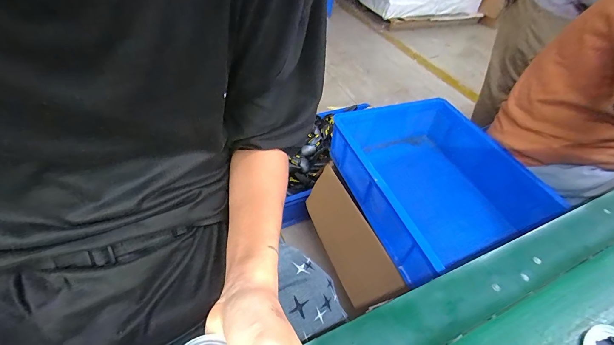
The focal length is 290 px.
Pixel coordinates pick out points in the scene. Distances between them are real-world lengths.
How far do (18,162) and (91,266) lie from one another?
110mm

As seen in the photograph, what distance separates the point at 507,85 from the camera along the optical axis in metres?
1.07

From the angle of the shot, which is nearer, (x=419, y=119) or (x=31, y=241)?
(x=31, y=241)

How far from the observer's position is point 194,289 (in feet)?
0.96

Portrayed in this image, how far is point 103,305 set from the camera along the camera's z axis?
25.6cm

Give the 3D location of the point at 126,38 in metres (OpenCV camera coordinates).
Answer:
(-0.111, -0.082, 0.178)

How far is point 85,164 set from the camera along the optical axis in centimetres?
23.2

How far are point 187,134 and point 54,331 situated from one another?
0.20 meters

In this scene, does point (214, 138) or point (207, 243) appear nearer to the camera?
point (214, 138)

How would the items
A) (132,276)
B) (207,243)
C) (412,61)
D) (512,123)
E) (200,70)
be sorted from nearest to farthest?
(200,70), (132,276), (207,243), (512,123), (412,61)

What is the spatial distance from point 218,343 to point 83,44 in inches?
8.04

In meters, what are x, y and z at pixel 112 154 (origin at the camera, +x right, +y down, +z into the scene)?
(-0.158, -0.015, 0.235)

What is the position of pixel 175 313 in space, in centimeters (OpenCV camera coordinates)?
(-12.5, 13.4, 27.6)

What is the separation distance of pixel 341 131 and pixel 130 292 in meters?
0.61

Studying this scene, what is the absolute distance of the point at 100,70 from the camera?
181 mm

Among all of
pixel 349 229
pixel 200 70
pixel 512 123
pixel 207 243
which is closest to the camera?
pixel 200 70

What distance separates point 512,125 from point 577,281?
546mm

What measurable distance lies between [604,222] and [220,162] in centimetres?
48.6

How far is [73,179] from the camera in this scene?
239mm

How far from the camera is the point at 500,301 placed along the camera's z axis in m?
0.29

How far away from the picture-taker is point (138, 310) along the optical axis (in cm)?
27.0

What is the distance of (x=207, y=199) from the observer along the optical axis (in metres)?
0.32

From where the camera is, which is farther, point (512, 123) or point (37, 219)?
point (512, 123)
